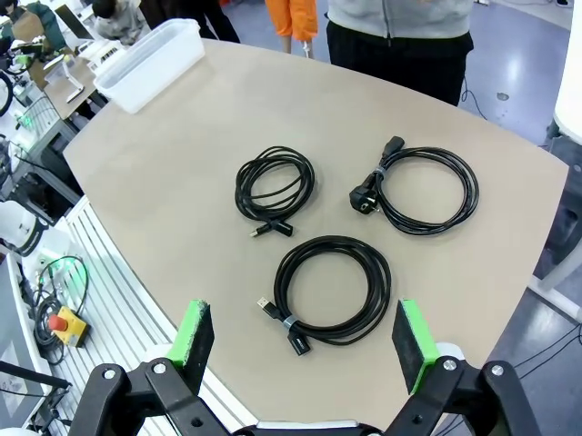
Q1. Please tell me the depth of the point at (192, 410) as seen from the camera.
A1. approximately 8.7 cm

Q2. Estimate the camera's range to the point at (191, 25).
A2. approximately 77.3 cm

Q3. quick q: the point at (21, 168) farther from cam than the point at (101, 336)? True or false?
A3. true

